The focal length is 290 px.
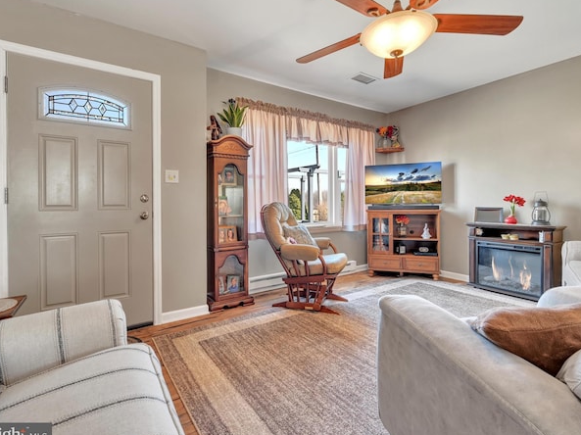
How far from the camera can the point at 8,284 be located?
2.06 meters

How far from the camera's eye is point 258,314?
284cm

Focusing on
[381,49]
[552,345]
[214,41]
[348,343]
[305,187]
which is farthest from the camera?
[305,187]

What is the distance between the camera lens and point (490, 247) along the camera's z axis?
3.53 meters

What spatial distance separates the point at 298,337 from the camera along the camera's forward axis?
91.0 inches

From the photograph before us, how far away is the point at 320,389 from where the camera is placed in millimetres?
1662

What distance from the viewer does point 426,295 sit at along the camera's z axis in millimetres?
3342

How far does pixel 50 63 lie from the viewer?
7.07 feet

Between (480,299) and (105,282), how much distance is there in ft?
12.2

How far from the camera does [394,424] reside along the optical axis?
3.74ft

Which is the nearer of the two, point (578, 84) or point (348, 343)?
point (348, 343)

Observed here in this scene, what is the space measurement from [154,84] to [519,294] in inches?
172

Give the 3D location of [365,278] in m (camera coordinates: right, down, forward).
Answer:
(1.08, 0.87, 4.14)

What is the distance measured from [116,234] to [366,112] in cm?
397

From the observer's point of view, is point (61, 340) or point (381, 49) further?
point (381, 49)

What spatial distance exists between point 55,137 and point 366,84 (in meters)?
3.37

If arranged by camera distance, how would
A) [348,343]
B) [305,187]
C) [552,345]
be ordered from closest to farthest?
1. [552,345]
2. [348,343]
3. [305,187]

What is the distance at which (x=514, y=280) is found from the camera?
337cm

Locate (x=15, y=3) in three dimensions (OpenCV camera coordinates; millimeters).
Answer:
(-1987, -1546, 2049)

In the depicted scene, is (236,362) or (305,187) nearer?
(236,362)

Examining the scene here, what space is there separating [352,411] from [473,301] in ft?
7.65

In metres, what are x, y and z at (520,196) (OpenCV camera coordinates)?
(2.77, -0.26, 3.49)

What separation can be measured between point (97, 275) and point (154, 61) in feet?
6.33
